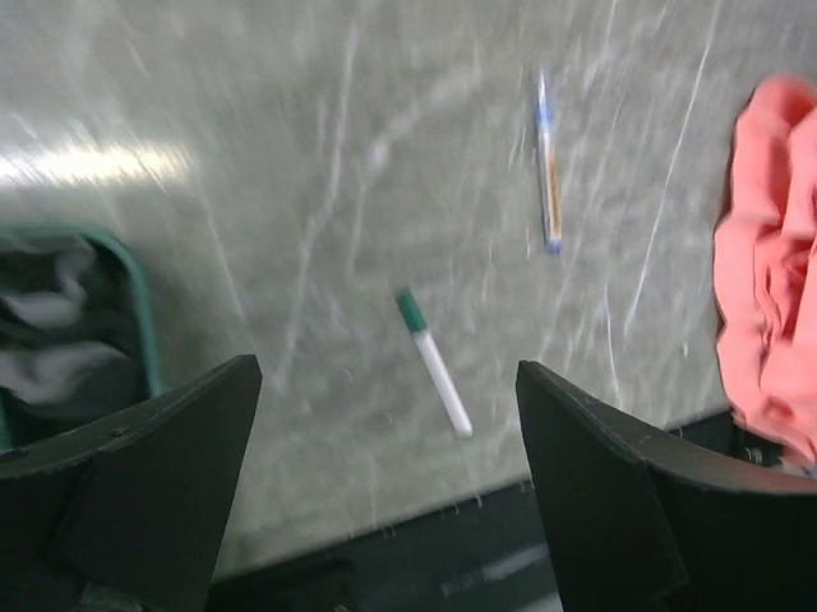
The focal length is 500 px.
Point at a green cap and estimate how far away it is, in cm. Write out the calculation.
Pixel: (410, 311)
Endpoints: (399, 290), (419, 330)
Size in pixels = sqrt((419 - 399)**2 + (330 - 290)**2) = 45 px
Physical size ~ 3.1 cm
Depth = focal length * physical size / size in pixels = 500 * 3.1 / 45 = 34.4 cm
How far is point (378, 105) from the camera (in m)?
0.317
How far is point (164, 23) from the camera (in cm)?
26.5
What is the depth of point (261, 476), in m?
0.324
